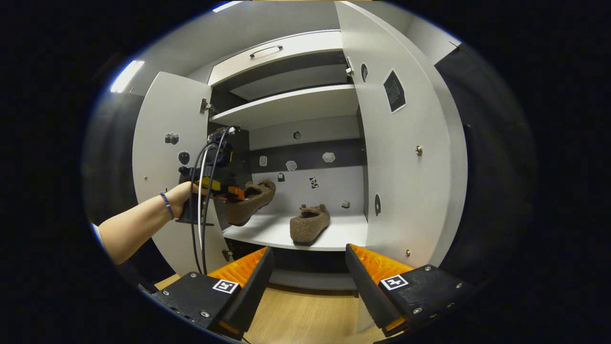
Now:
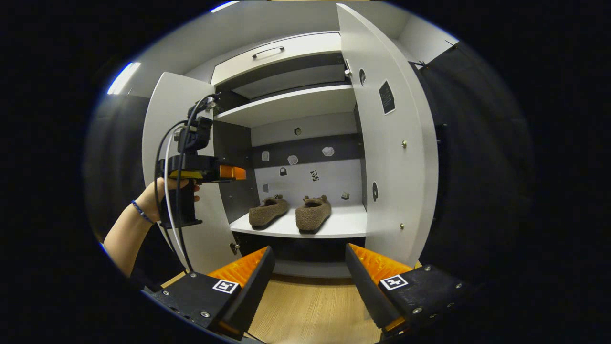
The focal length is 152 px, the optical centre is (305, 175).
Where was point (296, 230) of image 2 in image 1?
[290, 241]
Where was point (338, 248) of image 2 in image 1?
[335, 258]
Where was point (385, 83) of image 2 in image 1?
[392, 73]
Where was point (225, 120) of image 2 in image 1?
[221, 121]
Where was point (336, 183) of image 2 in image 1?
[336, 191]
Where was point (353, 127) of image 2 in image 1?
[355, 131]
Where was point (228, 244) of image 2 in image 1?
[221, 251]
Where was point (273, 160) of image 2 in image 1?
[271, 165]
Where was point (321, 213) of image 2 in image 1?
[318, 224]
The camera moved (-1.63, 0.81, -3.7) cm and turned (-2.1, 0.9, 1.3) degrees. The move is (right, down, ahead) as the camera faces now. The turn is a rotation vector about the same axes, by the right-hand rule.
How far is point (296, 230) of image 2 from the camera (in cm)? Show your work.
Same point in image 1: (290, 241)
Lens distortion: too large to triangulate
Depth by eye ≈ 46.6 cm
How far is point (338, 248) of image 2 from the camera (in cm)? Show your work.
Same point in image 1: (335, 258)
Lens distortion: too large to triangulate
Depth by eye ≈ 61.1 cm
